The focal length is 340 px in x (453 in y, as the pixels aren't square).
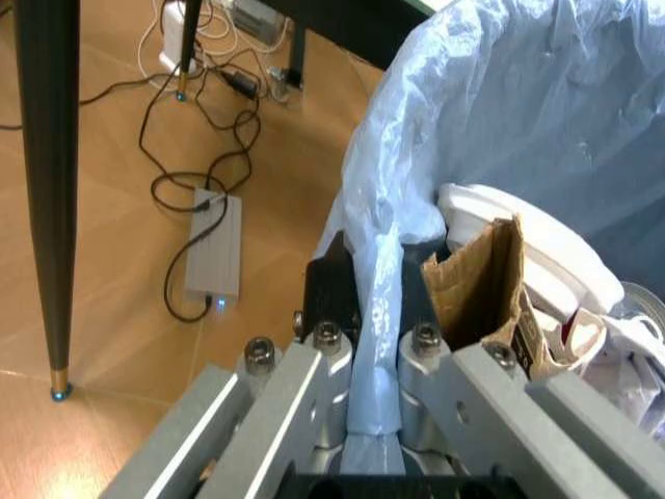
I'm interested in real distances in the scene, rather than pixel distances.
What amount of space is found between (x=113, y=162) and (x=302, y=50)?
74.2 centimetres

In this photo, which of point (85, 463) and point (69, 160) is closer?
point (69, 160)

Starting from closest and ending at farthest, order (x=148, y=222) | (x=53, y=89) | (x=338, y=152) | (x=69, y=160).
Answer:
(x=53, y=89) < (x=69, y=160) < (x=148, y=222) < (x=338, y=152)

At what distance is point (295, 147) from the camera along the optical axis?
48.13 inches

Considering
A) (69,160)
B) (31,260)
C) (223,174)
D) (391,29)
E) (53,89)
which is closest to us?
(391,29)

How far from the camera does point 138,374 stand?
27.96 inches

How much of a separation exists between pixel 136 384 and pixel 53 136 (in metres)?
0.48

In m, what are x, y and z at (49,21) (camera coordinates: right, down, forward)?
(-0.242, -0.151, 0.287)

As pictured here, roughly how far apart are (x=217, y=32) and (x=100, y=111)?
1.794 ft

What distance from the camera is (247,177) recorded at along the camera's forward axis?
107.1 cm

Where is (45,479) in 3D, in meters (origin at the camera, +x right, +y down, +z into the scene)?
(-0.501, 0.298, 0.586)

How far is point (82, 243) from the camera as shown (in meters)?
0.78

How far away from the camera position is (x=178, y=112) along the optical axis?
1071 mm

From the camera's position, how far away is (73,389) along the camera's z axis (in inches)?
25.85

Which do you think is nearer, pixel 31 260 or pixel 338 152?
pixel 31 260

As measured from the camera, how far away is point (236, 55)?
4.286ft

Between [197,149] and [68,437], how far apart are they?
25.88 inches

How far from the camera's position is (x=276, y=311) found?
2.971ft

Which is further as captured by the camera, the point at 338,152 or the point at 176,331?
the point at 338,152

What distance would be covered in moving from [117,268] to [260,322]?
1.149ft

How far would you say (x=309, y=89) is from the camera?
1.41 m

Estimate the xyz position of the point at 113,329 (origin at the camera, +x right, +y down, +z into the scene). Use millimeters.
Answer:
(-474, 124, 731)

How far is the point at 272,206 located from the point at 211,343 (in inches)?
15.40
